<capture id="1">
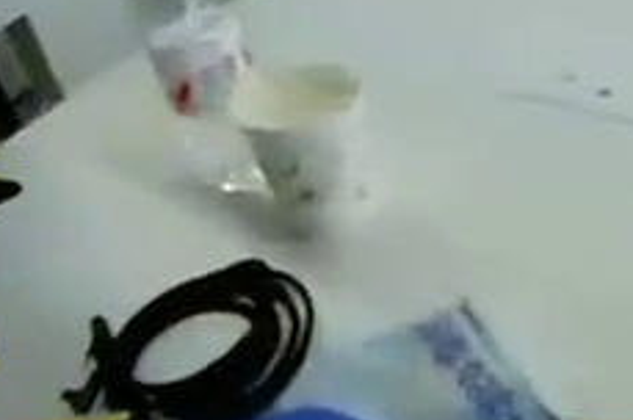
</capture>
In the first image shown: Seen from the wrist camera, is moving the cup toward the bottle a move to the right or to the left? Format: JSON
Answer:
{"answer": "left"}
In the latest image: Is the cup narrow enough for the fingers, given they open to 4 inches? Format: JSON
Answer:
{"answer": true}
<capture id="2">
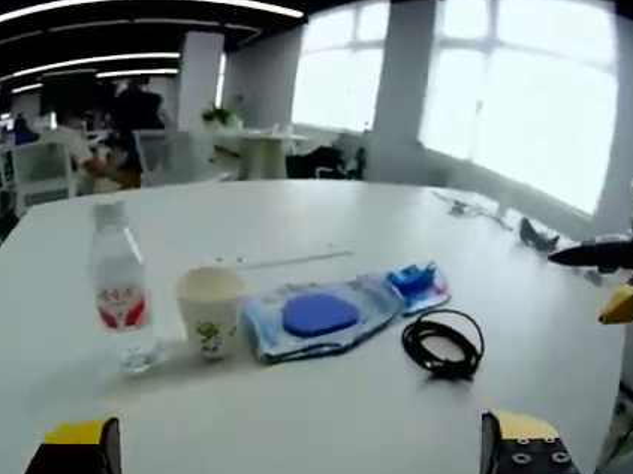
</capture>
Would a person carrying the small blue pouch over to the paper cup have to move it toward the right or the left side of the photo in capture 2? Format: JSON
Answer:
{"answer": "left"}
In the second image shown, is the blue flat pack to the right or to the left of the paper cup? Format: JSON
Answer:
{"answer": "right"}
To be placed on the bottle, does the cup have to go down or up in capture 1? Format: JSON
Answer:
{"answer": "up"}
